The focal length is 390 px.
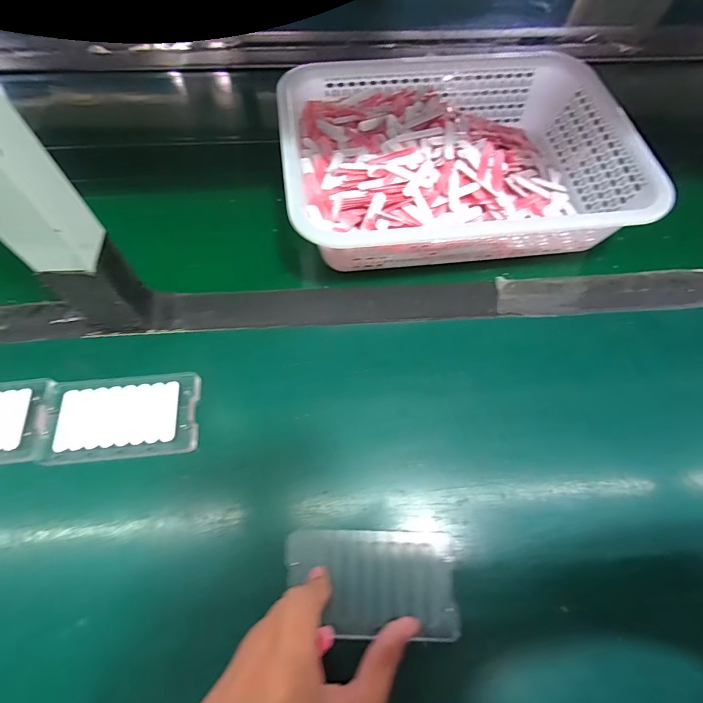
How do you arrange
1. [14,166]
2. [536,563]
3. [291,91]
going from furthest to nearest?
[291,91], [536,563], [14,166]

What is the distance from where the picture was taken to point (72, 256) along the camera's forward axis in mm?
272

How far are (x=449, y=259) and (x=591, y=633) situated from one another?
1.091 feet

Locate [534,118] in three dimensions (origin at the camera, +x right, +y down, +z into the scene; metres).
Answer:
(0.236, -0.301, 0.500)

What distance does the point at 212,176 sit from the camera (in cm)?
54.3

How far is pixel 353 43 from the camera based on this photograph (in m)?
0.595

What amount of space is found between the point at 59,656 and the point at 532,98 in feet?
2.342

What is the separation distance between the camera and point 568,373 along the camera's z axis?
1.429ft

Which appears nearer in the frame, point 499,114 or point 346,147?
point 346,147

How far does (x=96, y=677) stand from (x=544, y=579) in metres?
0.324

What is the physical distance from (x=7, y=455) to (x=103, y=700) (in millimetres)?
193

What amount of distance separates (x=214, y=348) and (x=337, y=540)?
0.257m

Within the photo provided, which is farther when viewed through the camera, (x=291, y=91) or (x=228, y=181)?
(x=228, y=181)

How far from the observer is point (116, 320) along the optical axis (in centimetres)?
34.2

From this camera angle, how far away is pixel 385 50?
591 mm

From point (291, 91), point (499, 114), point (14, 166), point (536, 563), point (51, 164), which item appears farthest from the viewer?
point (499, 114)

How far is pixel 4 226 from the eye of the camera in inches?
9.61

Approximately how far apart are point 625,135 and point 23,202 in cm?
52.7

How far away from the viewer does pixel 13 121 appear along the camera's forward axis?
0.218 m

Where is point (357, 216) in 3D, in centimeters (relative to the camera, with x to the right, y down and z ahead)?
(0.6, -13.3, 38.1)

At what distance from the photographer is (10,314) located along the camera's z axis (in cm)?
37.7

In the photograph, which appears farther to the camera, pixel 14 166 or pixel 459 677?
pixel 459 677

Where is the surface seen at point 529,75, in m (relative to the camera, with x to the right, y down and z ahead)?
(0.216, -0.335, 0.469)
